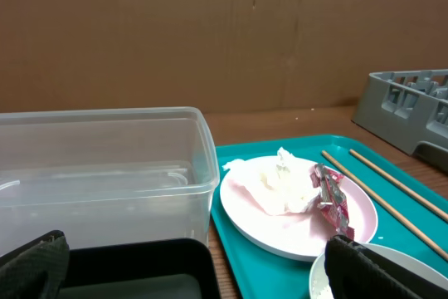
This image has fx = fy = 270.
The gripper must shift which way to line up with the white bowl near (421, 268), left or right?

right

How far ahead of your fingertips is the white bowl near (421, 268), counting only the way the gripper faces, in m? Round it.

approx. 0.09 m

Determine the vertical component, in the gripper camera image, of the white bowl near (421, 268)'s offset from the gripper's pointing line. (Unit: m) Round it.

0.11 m down

